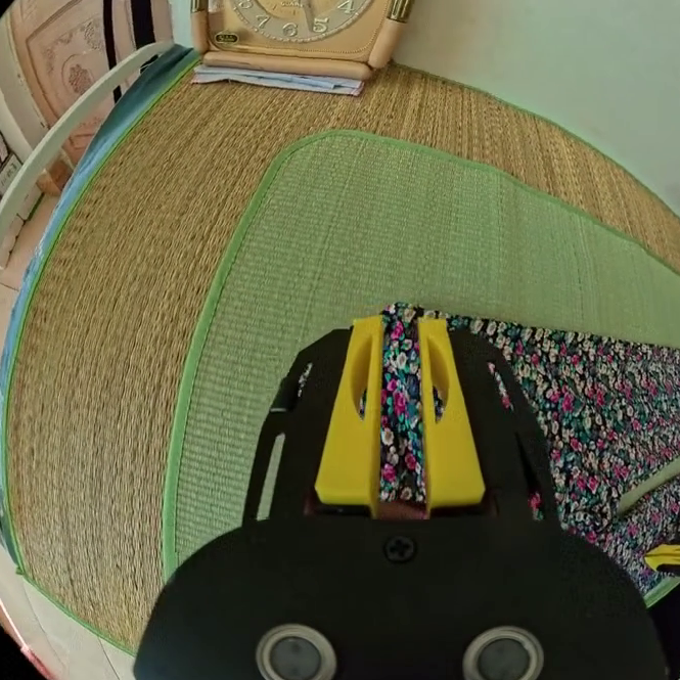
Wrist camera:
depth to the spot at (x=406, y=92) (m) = 0.380
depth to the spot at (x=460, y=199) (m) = 0.325
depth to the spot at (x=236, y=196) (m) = 0.304
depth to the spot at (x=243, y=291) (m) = 0.277
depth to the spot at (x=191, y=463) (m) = 0.235
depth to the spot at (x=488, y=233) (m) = 0.316
